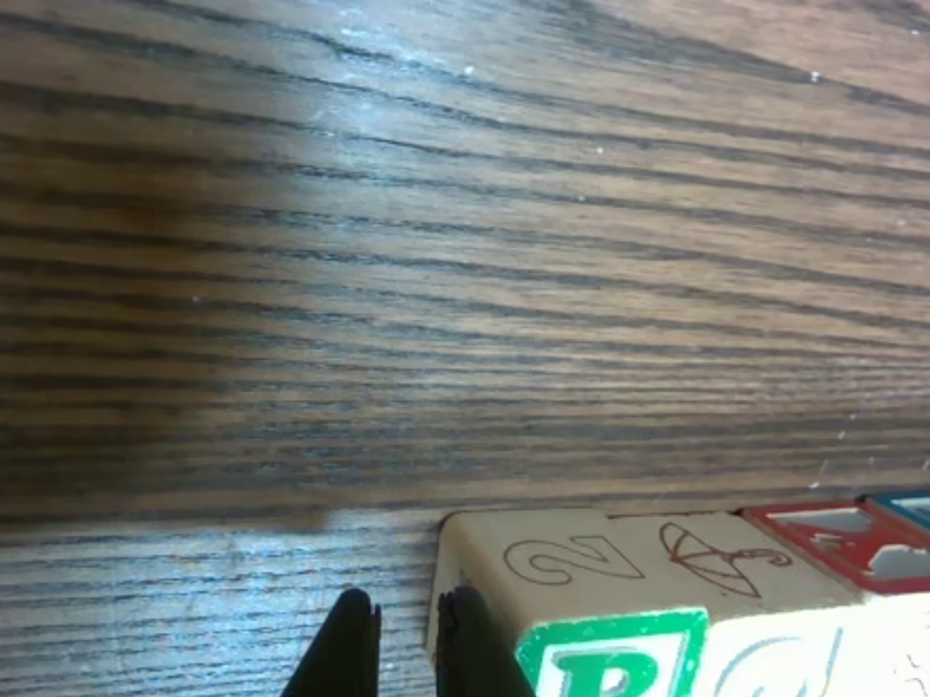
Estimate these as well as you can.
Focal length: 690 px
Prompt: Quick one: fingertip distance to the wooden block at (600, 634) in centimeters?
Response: 2.8 cm.

